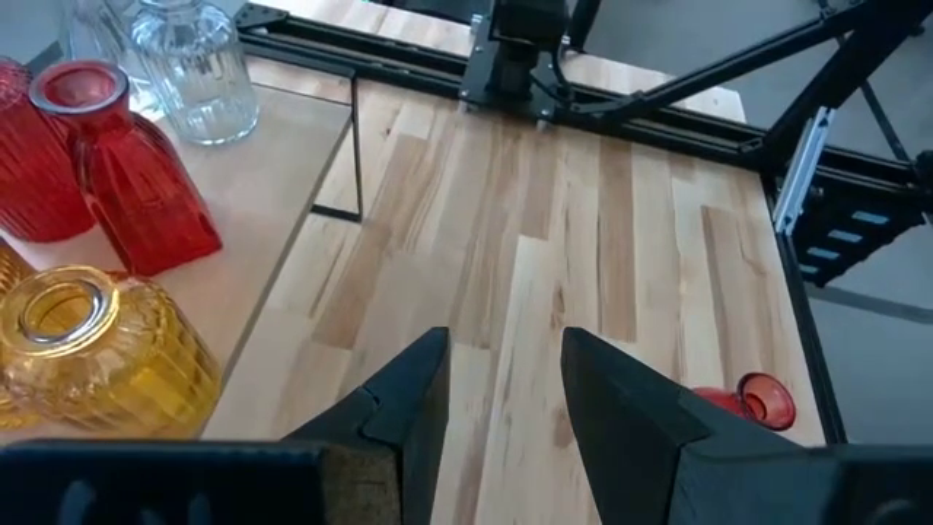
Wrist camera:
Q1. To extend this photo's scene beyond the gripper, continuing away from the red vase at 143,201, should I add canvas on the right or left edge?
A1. right

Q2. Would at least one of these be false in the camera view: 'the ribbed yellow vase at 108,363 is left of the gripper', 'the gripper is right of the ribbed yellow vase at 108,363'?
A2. no

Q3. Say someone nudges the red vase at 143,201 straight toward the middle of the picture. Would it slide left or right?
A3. right

